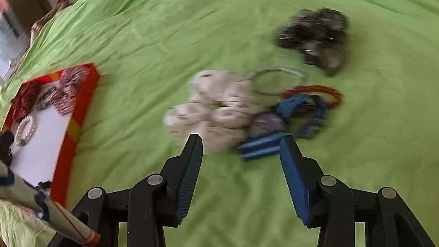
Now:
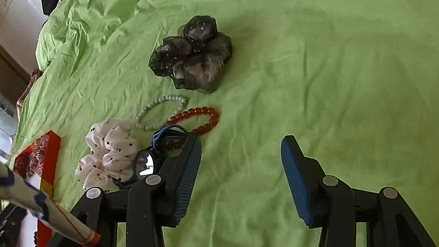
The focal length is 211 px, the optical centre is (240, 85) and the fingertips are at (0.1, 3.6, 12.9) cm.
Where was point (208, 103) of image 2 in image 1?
[329, 84]
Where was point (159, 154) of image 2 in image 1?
[287, 120]
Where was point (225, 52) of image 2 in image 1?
[345, 48]
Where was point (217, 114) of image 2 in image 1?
[340, 95]
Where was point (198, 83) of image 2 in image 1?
[323, 65]
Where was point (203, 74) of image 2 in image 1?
[329, 59]
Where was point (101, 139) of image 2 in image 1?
[221, 89]
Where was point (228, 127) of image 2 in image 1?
[356, 108]
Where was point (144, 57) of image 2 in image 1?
[245, 22]
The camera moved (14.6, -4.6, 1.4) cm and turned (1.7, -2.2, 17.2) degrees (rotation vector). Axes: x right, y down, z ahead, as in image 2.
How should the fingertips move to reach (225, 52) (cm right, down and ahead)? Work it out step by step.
Same point in image 1: (345, 48)
Lens distortion: too large to triangulate
Depth ≈ 23.5 cm
Right of the camera = (x - centre x) · depth / focal length = (225 - 240) · 23.5 / 211 = -1.7 cm
Down from the camera = (y - centre y) · depth / focal length = (52 - 85) · 23.5 / 211 = -3.7 cm
From the fingertips = (right, down, depth) - fingertips = (-1.7, -3.7, 23.5) - (0.1, 3.6, 12.9) = (-1.8, -7.3, 10.6) cm
Between the fingers? no
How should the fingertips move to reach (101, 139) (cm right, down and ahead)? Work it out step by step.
Same point in image 1: (221, 89)
Lens distortion: too large to triangulate
Depth ≈ 19.5 cm
Right of the camera ≈ -15.8 cm
Down from the camera ≈ 6.1 cm
From the fingertips = (right, down, depth) - fingertips = (-15.8, 6.1, 19.5) - (0.1, 3.6, 12.9) = (-15.9, 2.5, 6.6) cm
Between the fingers? no
